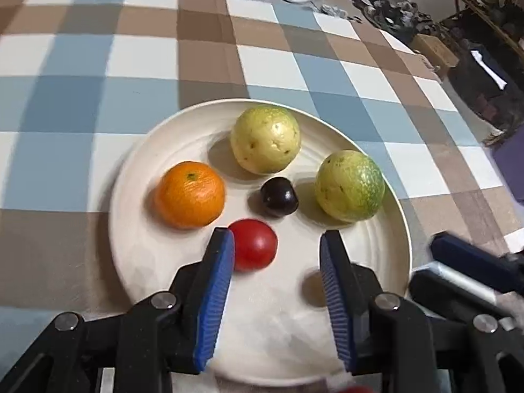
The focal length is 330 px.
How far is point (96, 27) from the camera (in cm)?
28.8
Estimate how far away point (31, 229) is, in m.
0.159
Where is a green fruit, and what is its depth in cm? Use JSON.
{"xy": [349, 186], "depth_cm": 20.9}
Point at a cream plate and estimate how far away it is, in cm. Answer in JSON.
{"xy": [159, 159], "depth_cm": 20.6}
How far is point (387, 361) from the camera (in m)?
0.061
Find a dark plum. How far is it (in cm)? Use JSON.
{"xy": [281, 196], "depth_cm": 21.3}
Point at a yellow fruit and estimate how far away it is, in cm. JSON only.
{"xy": [266, 139], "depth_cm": 20.8}
